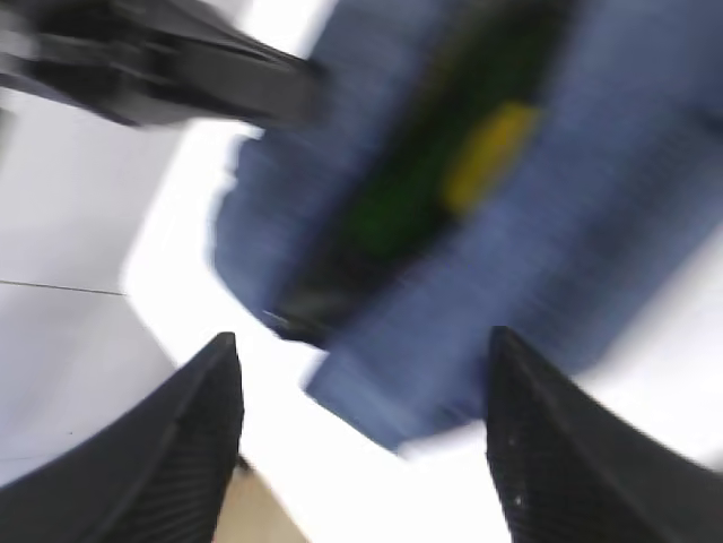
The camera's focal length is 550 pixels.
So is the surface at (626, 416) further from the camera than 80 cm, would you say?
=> No
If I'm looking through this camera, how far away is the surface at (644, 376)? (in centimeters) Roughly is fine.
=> 33 cm
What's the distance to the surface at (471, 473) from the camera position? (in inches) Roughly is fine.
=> 17 in
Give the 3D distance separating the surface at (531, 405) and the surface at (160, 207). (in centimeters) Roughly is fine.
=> 64 cm
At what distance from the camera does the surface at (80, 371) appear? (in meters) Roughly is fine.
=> 0.88 m
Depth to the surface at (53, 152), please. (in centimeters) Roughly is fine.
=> 65 cm
